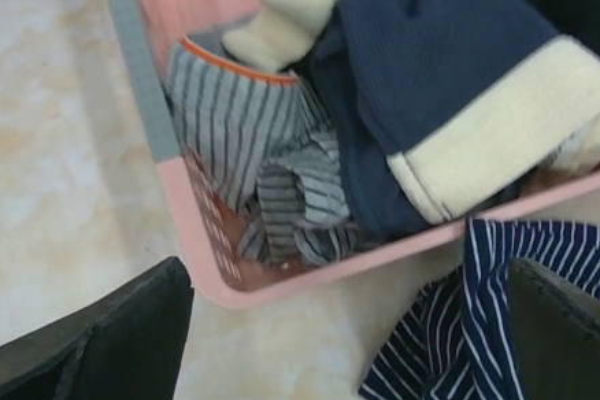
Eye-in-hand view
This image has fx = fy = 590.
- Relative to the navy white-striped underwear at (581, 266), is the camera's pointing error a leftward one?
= yes
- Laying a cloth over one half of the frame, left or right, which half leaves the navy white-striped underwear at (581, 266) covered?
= right
